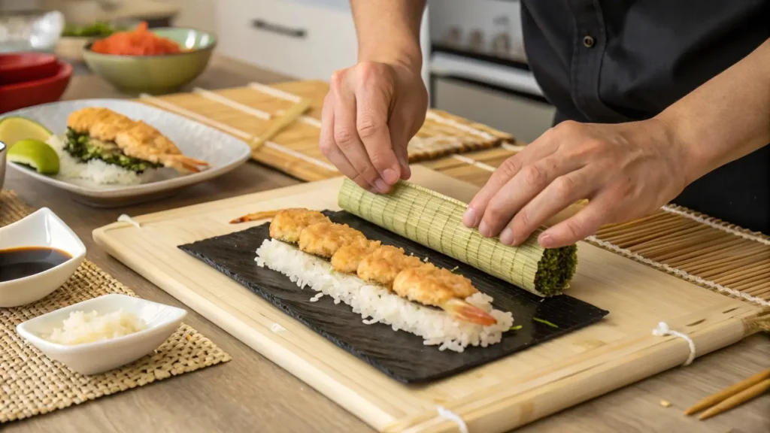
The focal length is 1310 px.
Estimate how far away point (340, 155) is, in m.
1.159
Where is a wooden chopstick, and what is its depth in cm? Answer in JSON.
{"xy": [281, 123], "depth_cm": 142.3}
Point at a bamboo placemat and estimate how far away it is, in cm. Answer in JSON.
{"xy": [305, 130], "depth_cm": 142.6}
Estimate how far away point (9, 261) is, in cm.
104.1
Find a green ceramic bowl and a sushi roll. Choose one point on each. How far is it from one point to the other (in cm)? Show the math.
Green ceramic bowl: pixel (156, 65), depth ~ 155.6 cm
Sushi roll: pixel (386, 286), depth ~ 101.1 cm
Gap in the image plane ~ 35.9 cm
Depth gap = 155.6 - 101.1 = 54.5 cm
Distance = sqrt(gap in the image plane**2 + depth gap**2) = sqrt(35.9**2 + 54.5**2) = 65.3 cm
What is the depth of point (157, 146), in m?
1.231
